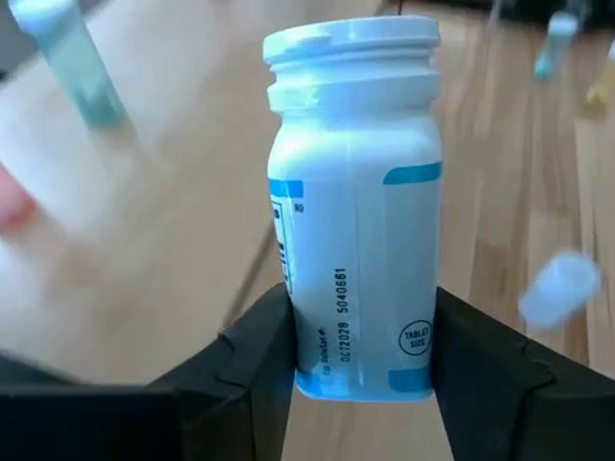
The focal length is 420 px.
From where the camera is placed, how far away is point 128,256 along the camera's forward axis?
0.587ft

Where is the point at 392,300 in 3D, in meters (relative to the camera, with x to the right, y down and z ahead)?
(0.017, 0.014, 0.084)

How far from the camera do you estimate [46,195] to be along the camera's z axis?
202 millimetres

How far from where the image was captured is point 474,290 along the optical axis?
0.321 m

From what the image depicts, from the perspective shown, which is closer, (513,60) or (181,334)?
(181,334)

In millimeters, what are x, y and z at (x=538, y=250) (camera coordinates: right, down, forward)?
(195, 17, 339)

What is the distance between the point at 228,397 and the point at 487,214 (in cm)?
35.6

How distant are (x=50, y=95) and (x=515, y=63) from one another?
0.492m

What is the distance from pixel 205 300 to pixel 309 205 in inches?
3.88

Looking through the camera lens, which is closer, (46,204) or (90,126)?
(46,204)

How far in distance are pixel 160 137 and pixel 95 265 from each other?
7.9 centimetres

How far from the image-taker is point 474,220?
360 millimetres

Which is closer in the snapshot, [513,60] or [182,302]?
[182,302]

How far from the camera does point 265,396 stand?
0.221 feet

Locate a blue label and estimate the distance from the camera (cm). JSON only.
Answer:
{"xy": [358, 218], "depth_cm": 7.9}

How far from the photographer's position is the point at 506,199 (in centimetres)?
37.3

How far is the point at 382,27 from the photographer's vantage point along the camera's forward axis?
0.072 meters

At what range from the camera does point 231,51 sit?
10.51 inches
